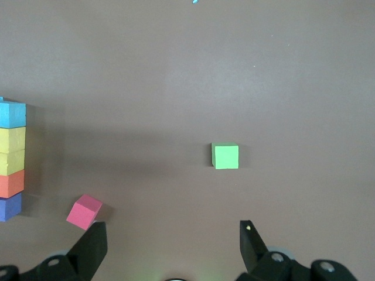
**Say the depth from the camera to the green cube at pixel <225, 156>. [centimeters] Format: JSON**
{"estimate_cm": 57.3}

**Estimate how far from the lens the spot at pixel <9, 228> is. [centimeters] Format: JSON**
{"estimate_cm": 66.9}

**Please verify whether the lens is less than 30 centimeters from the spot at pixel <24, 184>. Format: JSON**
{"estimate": false}

